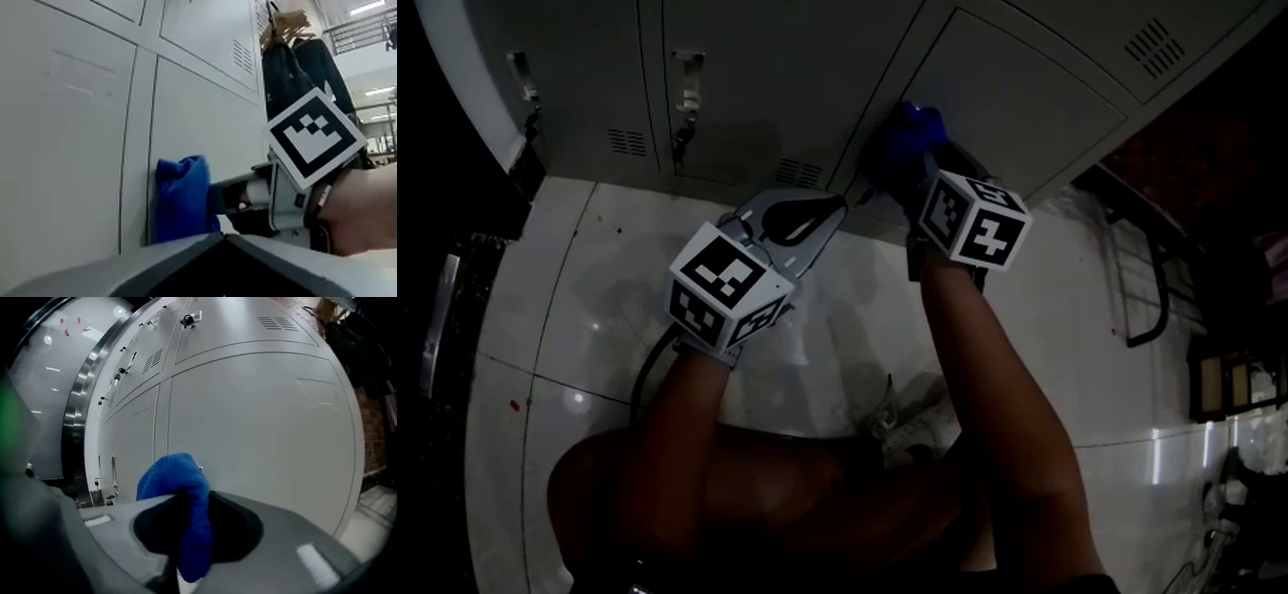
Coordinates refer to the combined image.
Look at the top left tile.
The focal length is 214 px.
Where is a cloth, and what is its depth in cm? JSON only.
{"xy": [182, 199], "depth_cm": 19.6}
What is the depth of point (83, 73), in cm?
18.4
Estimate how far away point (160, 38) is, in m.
0.270
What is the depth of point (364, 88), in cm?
376.6
